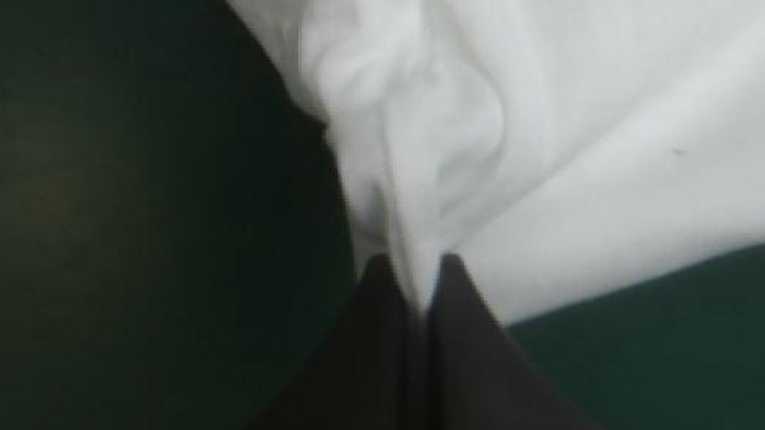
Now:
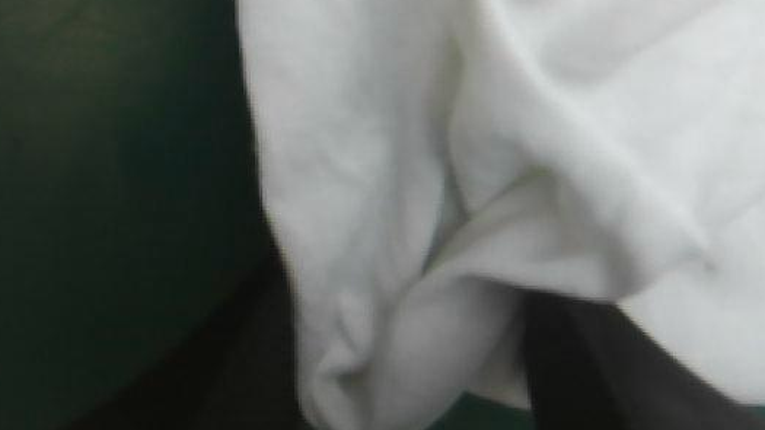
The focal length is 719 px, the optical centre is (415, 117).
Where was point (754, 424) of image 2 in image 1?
on the gripper
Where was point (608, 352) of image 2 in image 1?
on the gripper
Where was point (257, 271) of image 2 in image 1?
on the gripper
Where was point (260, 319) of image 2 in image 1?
on the gripper
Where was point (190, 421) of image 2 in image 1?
on the gripper
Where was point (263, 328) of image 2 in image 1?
on the gripper
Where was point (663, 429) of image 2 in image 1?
on the gripper
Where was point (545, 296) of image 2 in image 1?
on the gripper
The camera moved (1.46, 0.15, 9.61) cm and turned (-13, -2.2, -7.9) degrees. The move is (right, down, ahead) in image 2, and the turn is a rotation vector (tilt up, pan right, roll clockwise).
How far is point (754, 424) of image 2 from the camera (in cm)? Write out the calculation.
Match in image 1: it moves with the camera, so can't triangulate
Estimated depth ~ 7.1 cm
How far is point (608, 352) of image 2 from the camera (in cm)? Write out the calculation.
Match in image 1: it moves with the camera, so can't triangulate
Estimated depth ~ 8.6 cm
